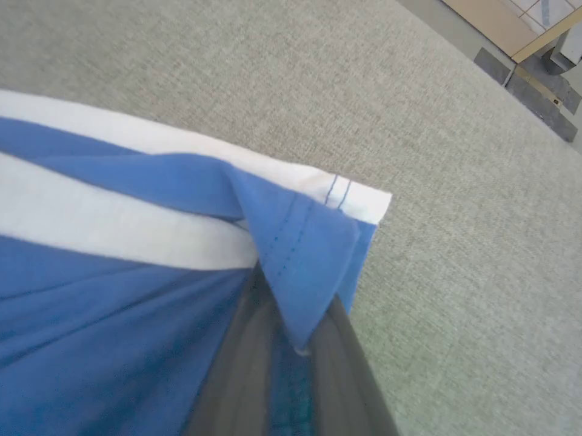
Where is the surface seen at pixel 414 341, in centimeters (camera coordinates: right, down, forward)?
(4.6, 4.5, 11.2)

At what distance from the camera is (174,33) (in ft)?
0.359

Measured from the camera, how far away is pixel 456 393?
0.370 feet

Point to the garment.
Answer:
(309, 242)

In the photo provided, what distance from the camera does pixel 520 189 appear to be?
0.135m

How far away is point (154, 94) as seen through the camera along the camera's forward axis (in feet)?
0.343

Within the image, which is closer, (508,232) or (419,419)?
(419,419)

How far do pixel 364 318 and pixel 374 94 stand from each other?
8.9 cm

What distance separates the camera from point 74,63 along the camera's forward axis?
10.0cm

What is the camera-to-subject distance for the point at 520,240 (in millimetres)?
130

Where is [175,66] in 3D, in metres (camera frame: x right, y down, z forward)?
(-0.042, -0.056, 0.108)

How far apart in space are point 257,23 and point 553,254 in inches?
6.29

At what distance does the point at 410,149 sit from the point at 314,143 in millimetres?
41

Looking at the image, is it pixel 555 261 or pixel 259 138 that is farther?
pixel 555 261

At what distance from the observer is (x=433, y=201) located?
4.84 inches

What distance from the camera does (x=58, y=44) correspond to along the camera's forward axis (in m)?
0.100

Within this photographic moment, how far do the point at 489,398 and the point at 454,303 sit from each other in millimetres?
38
